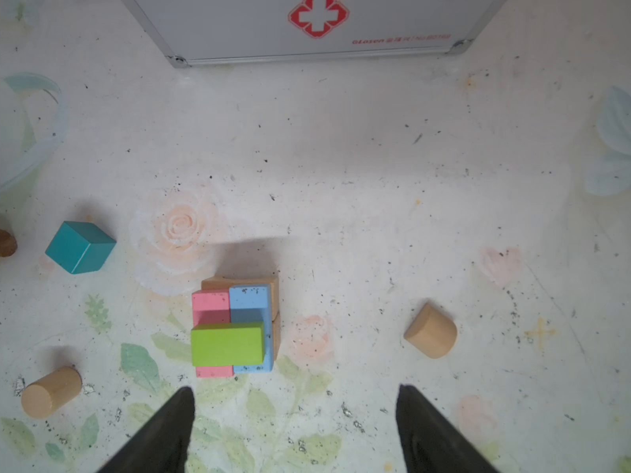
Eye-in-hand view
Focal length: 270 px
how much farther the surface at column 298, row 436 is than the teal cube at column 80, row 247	32 millimetres
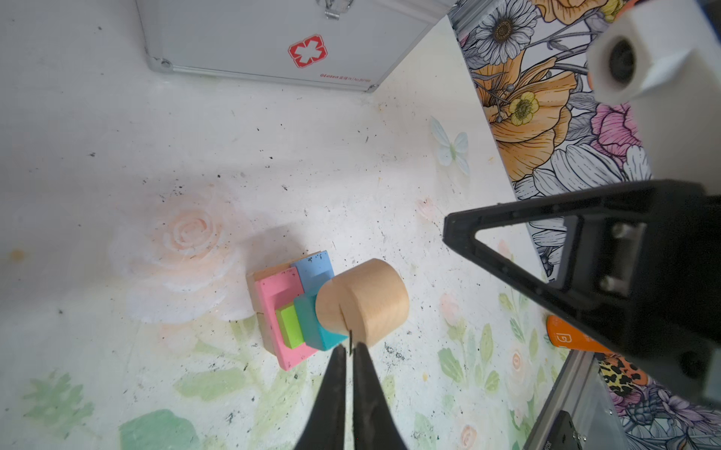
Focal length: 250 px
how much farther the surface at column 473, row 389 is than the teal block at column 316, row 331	176 millimetres
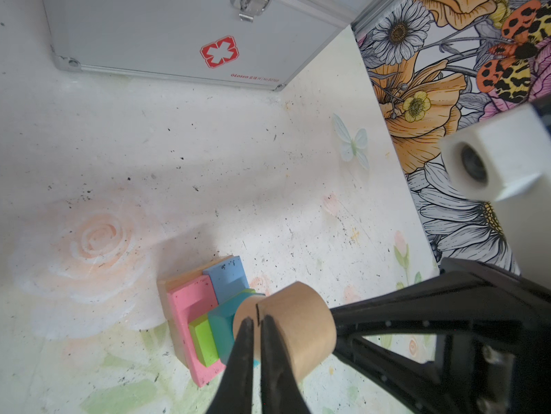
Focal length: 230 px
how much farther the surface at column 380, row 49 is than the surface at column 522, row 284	476 millimetres
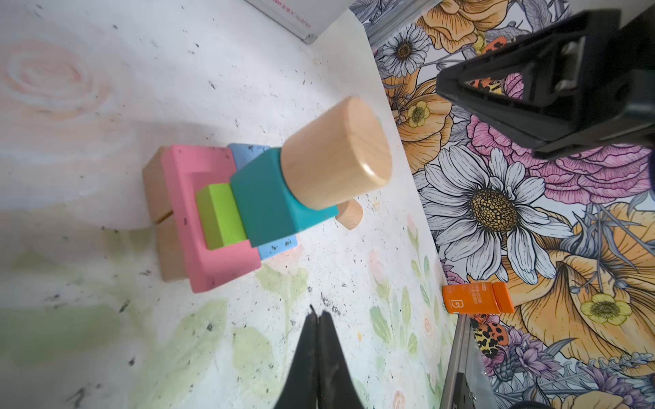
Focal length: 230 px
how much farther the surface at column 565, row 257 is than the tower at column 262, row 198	397 millimetres
